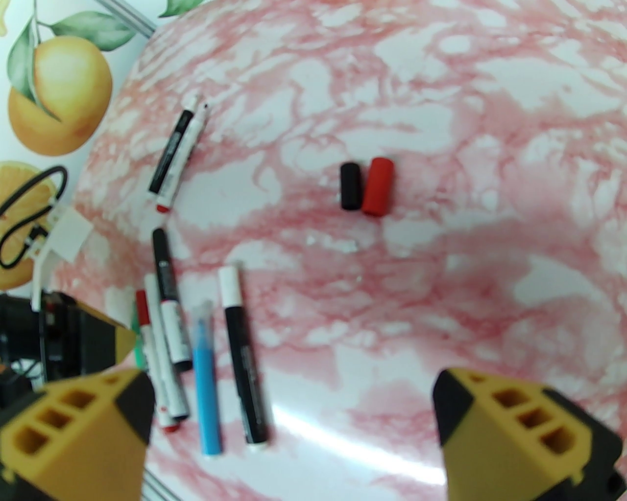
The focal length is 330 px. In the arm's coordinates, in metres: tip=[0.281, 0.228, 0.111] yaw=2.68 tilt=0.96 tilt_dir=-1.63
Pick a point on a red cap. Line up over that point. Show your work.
Red cap: pixel (140, 296)
Going straight down, the gripper lands at: (387, 375)
Error right in the picture: about -0.230 m
Error up in the picture: about 0.067 m
Picture right, in the arm's axes = (cos(yaw), sin(yaw)) = (cos(2.68), sin(2.68)) = (-0.895, 0.445)
Picture up, in the arm's axes = (-sin(yaw), cos(yaw)) = (-0.445, -0.895)
Move = error right * picture right + error up * picture up = -0.230 * (-0.895, 0.445) + 0.067 * (-0.445, -0.895) = (0.176, -0.162) m
Target = tip + move = (0.281, 0.228) + (0.176, -0.162) = (0.457, 0.066) m
Length of the move = sqrt(0.176^2 + (-0.162)^2) = 0.239 m
Already lined up (within 0.02 m)? 0.239 >= 0.02, so no
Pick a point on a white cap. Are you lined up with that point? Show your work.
White cap: pixel (227, 274)
Going straight down, the gripper lands at: (387, 375)
Error right in the picture: about -0.114 m
Error up in the picture: about 0.076 m
Picture right, in the arm's axes = (cos(yaw), sin(yaw)) = (cos(2.68), sin(2.68)) = (-0.895, 0.445)
Picture up, in the arm's axes = (-sin(yaw), cos(yaw)) = (-0.445, -0.895)
Move = error right * picture right + error up * picture up = -0.114 * (-0.895, 0.445) + 0.076 * (-0.445, -0.895) = (0.068, -0.119) m
Target = tip + move = (0.281, 0.228) + (0.068, -0.119) = (0.349, 0.109) m
Length of the move = sqrt(0.068^2 + (-0.119)^2) = 0.137 m
Lined up (within 0.02 m)? 0.137 >= 0.02, so no
